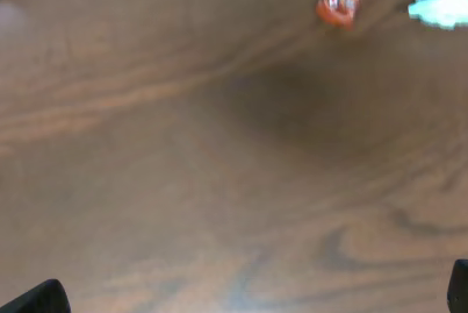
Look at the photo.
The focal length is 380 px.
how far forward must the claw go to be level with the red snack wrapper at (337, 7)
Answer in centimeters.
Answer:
The forward distance from the fingertips along the approach axis to the red snack wrapper at (337, 7) is 34.0cm.
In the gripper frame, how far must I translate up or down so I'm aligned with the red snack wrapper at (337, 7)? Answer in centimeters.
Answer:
The up/down offset of the red snack wrapper at (337, 7) from the tool axis, in the gripper's frame, is 5.8cm up.
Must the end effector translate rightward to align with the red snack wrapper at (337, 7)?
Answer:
yes
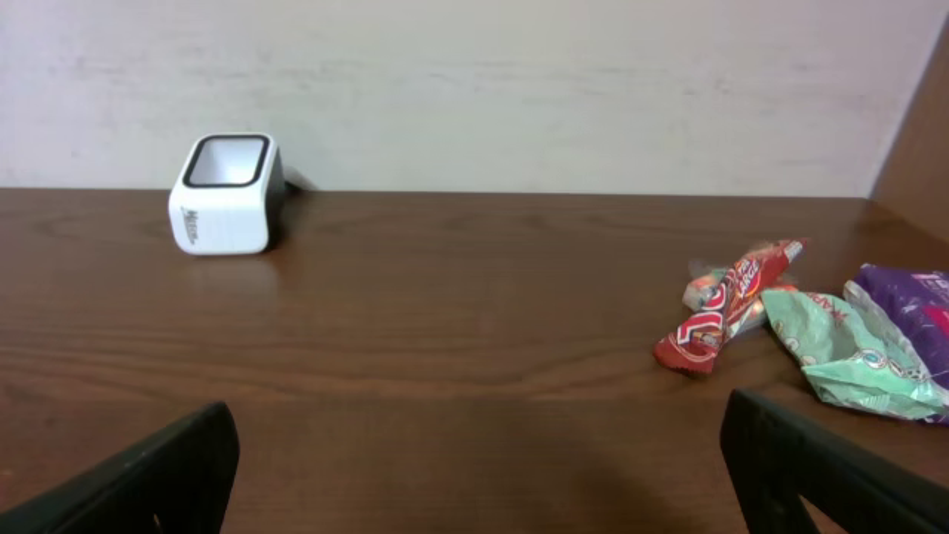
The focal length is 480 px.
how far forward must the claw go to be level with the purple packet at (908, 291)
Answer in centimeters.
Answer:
The forward distance from the fingertips along the approach axis to the purple packet at (908, 291) is 24.5cm.
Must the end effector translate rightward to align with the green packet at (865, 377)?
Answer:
yes
